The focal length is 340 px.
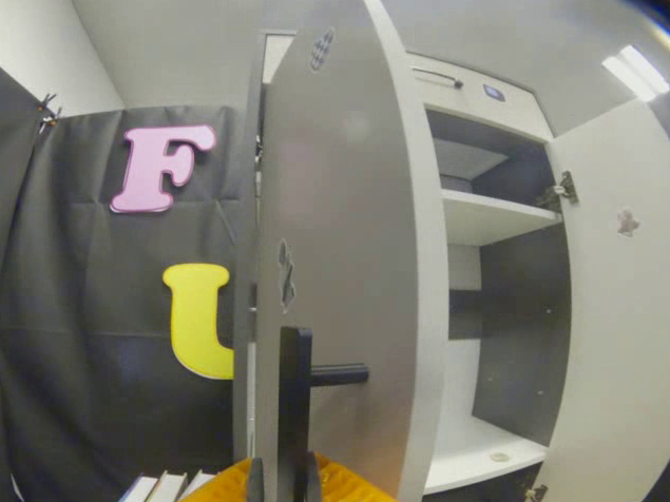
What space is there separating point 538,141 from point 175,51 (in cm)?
250.9

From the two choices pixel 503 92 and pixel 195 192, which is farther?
pixel 195 192

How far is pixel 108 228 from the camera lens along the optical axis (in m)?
0.80

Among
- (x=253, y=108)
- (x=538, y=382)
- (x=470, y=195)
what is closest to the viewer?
(x=253, y=108)

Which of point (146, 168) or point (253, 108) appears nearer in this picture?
point (253, 108)

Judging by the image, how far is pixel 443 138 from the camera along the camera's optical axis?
58.2cm

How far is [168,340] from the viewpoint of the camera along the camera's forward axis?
0.77m

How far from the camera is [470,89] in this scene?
522 millimetres

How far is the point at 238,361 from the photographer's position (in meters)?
0.33

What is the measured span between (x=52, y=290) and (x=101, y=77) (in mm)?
2174

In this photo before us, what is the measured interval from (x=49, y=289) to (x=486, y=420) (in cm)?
122.5

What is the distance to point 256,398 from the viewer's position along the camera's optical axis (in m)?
0.31

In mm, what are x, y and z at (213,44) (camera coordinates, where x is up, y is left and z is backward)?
(1757, 771, -1917)

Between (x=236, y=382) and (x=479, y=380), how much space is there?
2.167 feet

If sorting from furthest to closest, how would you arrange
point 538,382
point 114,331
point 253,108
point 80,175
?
point 80,175
point 114,331
point 538,382
point 253,108

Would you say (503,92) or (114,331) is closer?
(503,92)

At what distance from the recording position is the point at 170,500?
366mm

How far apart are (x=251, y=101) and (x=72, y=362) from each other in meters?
0.86

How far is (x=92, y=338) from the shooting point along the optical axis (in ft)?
2.29

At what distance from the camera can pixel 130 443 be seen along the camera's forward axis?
656mm

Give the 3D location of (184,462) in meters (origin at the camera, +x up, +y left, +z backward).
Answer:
(-0.662, 0.398, -0.688)

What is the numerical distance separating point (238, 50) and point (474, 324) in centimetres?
248.0

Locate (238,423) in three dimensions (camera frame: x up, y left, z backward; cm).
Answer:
(-21.3, 10.0, -31.1)
